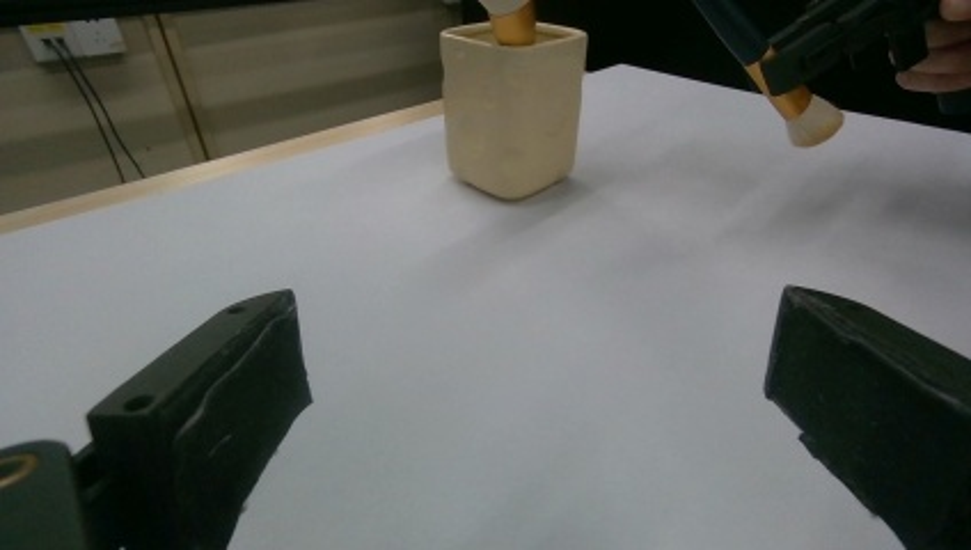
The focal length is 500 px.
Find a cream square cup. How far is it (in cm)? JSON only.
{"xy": [511, 85], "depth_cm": 31.4}
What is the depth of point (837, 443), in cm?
7.7
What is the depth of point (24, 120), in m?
1.092
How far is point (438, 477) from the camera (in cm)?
18.9
